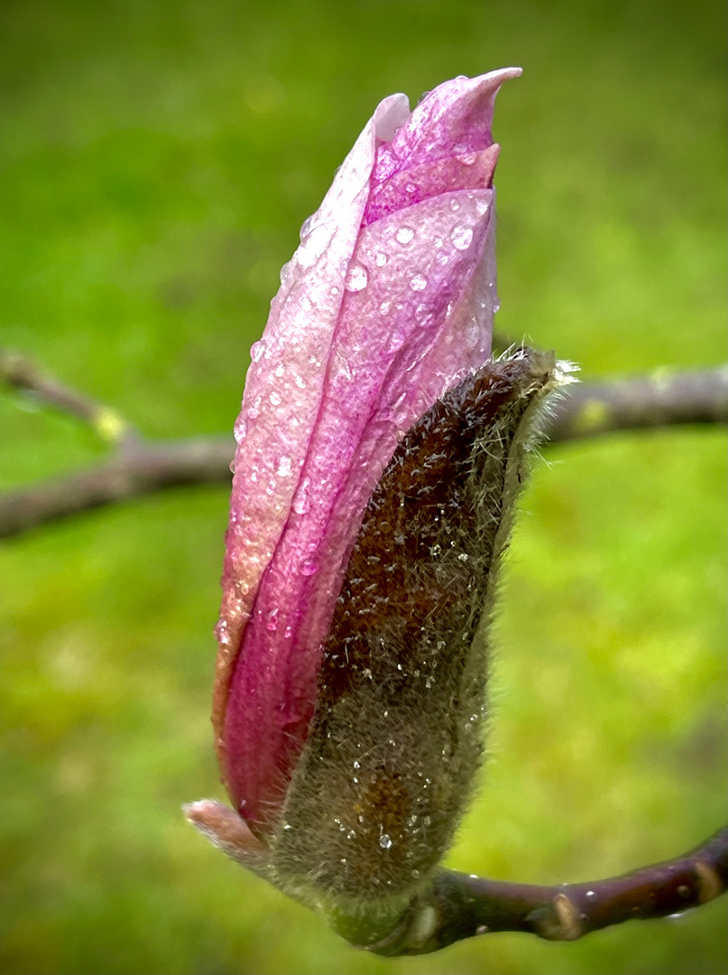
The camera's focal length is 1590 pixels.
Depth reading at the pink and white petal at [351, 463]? Estimated at 0.097 m.
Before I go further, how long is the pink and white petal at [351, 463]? around 0.039 m
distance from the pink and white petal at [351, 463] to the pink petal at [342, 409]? Looks like 0.003 m.
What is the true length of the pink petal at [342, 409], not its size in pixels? 0.046 m, roughly.
